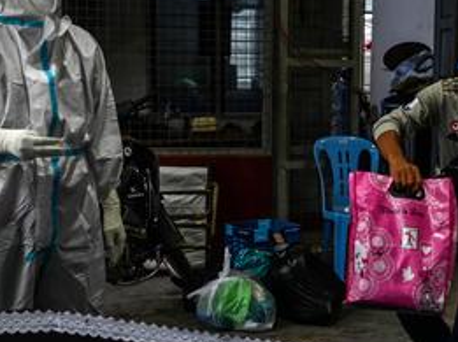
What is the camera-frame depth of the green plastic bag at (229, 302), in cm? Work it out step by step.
Edge pixels: (193, 302), (275, 302)
Actual size across the view ≈ 34.0 cm
Apparent size = 275 - 193 = 82 px
Focal length ≈ 1010 px
Distance from the camera = focal length × actual size / apparent size = 1010 × 34.0 / 82 = 418.8 cm
